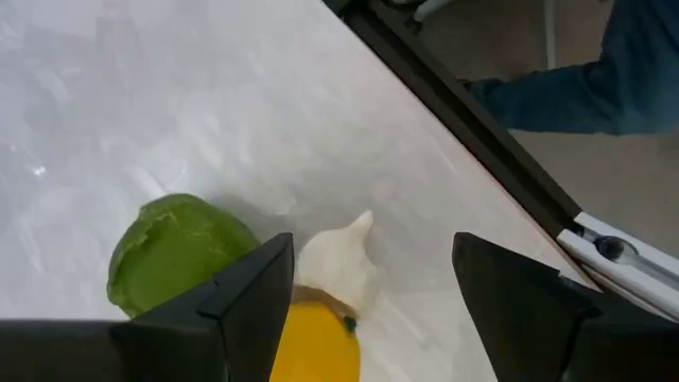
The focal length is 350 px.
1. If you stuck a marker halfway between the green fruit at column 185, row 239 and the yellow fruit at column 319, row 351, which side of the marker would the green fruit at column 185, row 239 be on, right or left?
left
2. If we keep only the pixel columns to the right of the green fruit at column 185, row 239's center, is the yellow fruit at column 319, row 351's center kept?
yes
